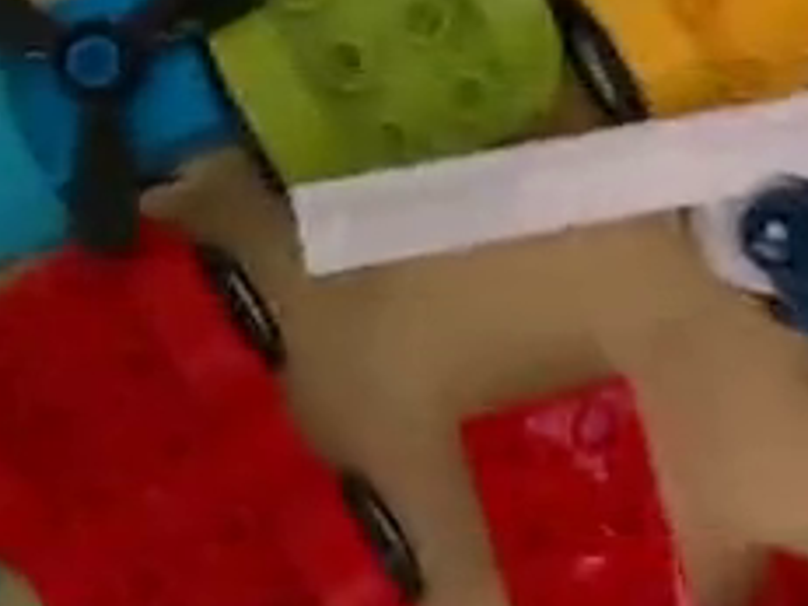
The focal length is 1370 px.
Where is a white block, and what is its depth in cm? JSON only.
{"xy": [617, 173], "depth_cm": 22.8}
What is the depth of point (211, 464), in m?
0.232
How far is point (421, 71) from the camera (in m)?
0.248
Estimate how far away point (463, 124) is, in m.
0.247
